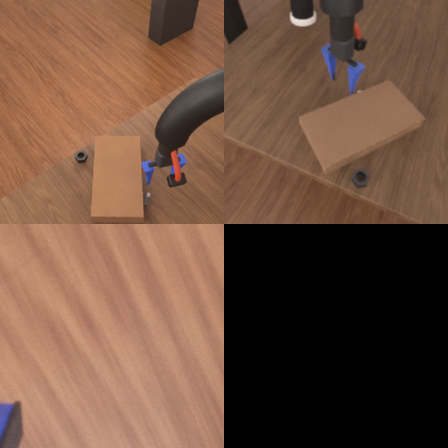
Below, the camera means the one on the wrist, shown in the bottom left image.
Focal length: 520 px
the point at (116, 306) camera distance: 11.1 cm.
the point at (148, 350) camera distance: 11.4 cm.
the point at (220, 429) camera distance: 12.2 cm.
the point at (70, 425) camera distance: 12.1 cm.
the point at (143, 423) camera distance: 12.1 cm.
the point at (13, 361) camera distance: 11.5 cm.
the point at (70, 425) to the point at (143, 423) dist: 1.7 cm.
